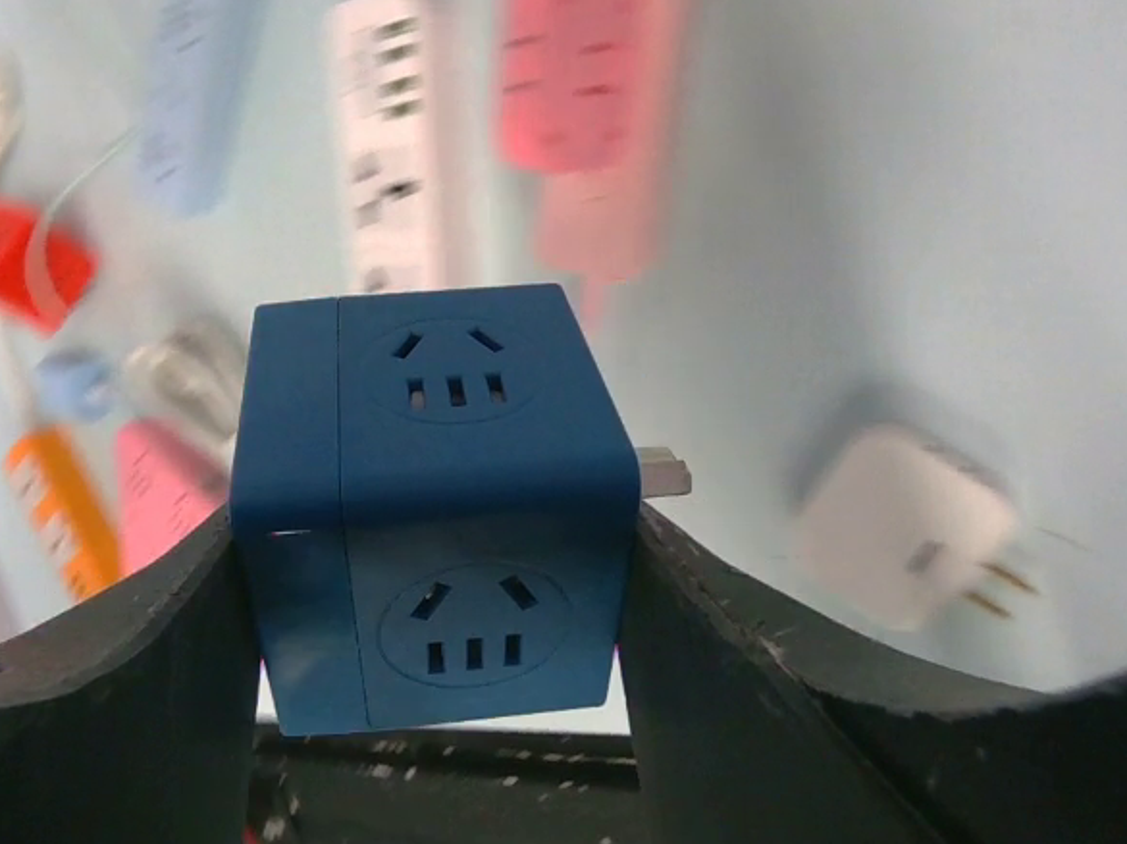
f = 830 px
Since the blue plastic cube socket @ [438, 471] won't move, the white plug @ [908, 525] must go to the left in the image to meet it.
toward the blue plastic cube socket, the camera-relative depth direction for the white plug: closer
